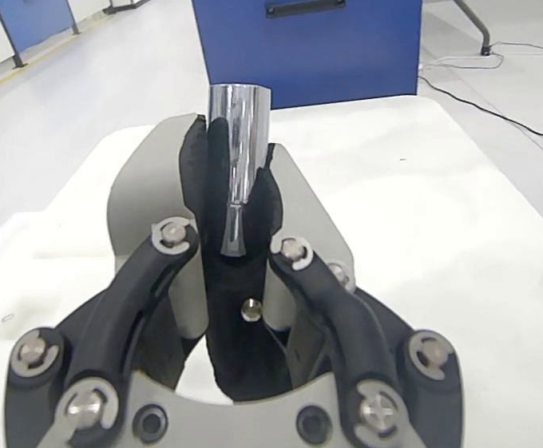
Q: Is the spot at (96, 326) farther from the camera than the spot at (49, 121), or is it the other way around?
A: The spot at (49, 121).
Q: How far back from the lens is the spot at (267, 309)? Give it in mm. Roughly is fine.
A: 94 mm.
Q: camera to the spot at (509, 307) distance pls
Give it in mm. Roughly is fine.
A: 329 mm.
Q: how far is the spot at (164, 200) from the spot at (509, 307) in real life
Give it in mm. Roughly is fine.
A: 329 mm.
